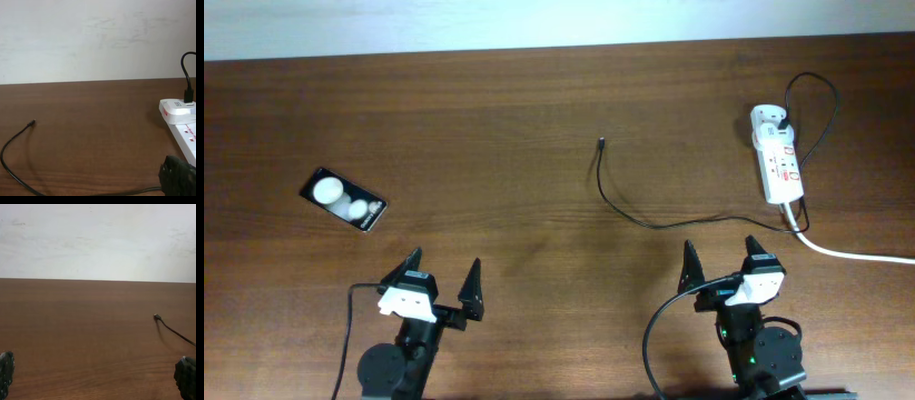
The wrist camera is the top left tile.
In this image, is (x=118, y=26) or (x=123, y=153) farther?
(x=118, y=26)

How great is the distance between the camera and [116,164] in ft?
1.015

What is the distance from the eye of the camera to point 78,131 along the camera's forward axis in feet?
1.271

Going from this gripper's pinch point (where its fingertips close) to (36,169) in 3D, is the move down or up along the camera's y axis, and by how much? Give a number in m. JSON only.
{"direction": "down", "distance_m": 0.090}

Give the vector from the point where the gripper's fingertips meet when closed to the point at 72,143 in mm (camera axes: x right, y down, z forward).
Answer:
(-43, 57, 260)

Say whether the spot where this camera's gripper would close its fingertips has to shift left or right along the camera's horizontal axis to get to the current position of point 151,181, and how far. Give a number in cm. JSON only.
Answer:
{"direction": "right", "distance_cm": 9.1}

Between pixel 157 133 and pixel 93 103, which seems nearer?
pixel 157 133

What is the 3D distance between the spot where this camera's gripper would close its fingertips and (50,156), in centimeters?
25.4

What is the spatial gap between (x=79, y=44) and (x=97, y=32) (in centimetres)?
7.0

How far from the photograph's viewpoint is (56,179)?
280mm

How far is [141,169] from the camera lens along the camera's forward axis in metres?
0.300

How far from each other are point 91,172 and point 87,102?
0.235 metres

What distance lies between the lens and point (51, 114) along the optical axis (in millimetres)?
449

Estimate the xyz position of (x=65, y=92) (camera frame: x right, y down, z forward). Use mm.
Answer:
(-105, -18, 560)

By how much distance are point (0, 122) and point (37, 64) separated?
0.827 feet

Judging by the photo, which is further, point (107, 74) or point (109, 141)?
point (107, 74)

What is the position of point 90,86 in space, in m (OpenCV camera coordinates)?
(-0.028, -0.037, 0.588)

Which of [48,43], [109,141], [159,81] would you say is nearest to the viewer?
[109,141]

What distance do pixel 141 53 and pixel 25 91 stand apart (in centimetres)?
40.3

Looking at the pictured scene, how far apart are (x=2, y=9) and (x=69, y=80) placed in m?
0.307

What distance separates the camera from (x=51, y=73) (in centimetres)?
61.3

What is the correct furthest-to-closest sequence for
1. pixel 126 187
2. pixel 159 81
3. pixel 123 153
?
pixel 159 81
pixel 123 153
pixel 126 187

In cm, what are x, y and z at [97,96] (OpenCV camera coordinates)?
(-0.2, -0.4, 52.8)

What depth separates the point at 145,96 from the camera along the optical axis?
524 millimetres

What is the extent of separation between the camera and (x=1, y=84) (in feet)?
2.062

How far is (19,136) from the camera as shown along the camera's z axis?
37.2 centimetres

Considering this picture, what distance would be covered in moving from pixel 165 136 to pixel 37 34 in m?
0.469
